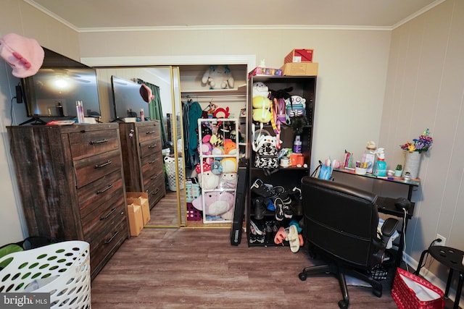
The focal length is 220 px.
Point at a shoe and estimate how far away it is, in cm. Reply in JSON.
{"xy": [293, 239], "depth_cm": 210.6}
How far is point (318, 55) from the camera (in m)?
2.157
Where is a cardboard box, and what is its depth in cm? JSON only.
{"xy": [300, 69], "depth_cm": 192.7}
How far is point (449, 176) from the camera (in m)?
1.665
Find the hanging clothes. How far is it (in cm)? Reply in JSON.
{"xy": [191, 132], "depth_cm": 252.3}
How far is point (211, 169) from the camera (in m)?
2.498
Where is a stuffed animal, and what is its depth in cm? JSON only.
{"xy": [215, 202], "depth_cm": 251.3}
